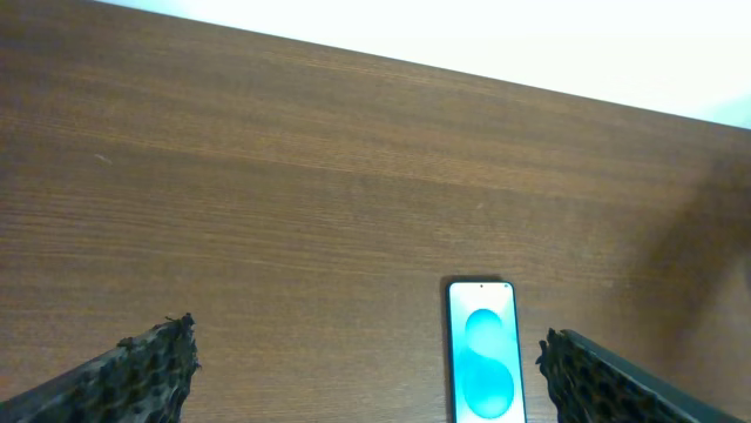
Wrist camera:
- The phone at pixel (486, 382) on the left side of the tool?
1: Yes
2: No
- 2
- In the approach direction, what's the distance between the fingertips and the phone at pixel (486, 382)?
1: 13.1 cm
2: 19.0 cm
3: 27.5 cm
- 2
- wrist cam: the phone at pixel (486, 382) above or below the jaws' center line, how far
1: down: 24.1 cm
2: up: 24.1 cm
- 1
